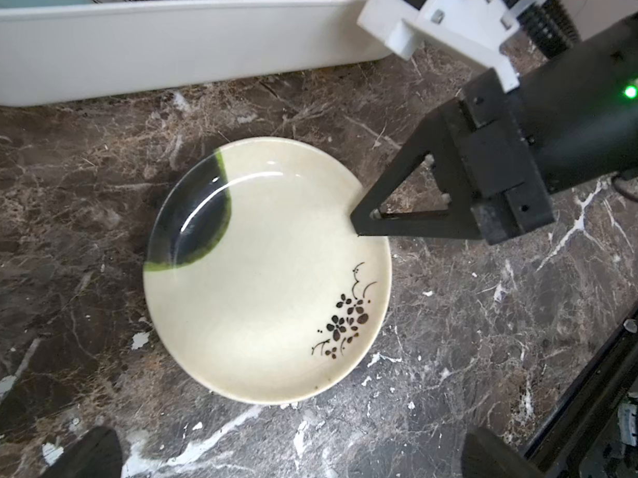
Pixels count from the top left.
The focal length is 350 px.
Q: please estimate depth for the spot at pixel 250,263
Say it as you would aloud.
A: Nine inches.
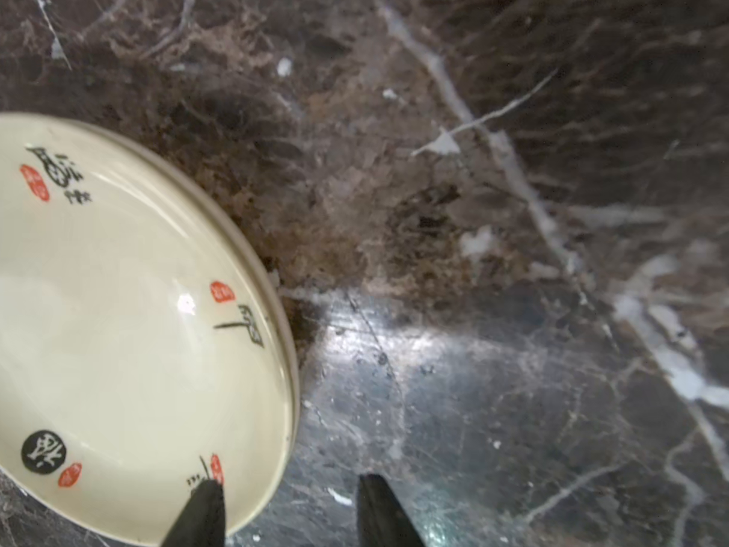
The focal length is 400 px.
Q: please estimate depth for the spot at pixel 229,180
Say it as you would aloud.
A: Five inches.
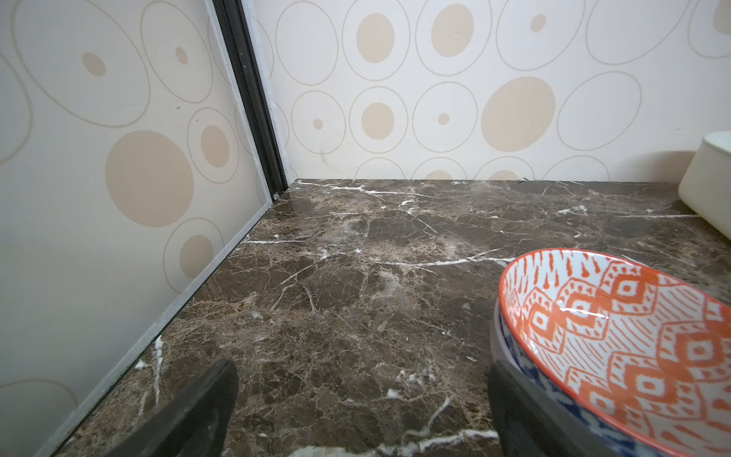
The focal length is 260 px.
Q: please estimate depth for the spot at pixel 345,119
Say it as you would aloud.
A: Eighteen inches.
